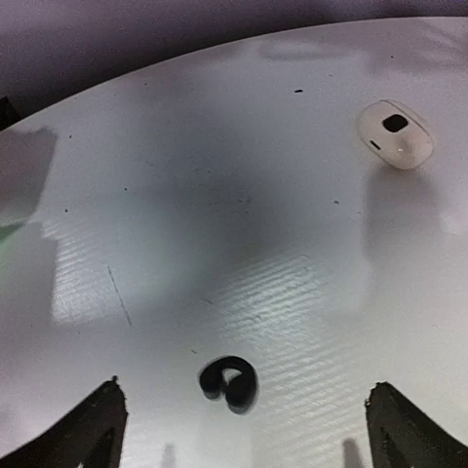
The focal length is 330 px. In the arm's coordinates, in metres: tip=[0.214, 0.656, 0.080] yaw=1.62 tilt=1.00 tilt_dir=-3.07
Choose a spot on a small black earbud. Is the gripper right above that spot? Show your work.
Small black earbud: at (240, 390)
Going straight down, the gripper lands at: (254, 409)
Offset right in the picture ≈ -0.007 m
Offset up in the picture ≈ 0.009 m
Picture right, in the arm's axes = (cos(yaw), sin(yaw)) = (cos(1.62), sin(1.62)) = (-0.049, 0.999)
Picture up, in the arm's axes = (-sin(yaw), cos(yaw)) = (-0.999, -0.049)
Move = offset right × picture right + offset up × picture up = -0.007 × (-0.049, 0.999) + 0.009 × (-0.999, -0.049) = (-0.009, -0.007) m
Target = tip + move = (0.214, 0.656) + (-0.009, -0.007) = (0.205, 0.649) m
Distance to move = √((-0.009)² + (-0.007)²) = 0.011 m
Lined up (within 0.02 m)? 0.011 < 0.02, so yes
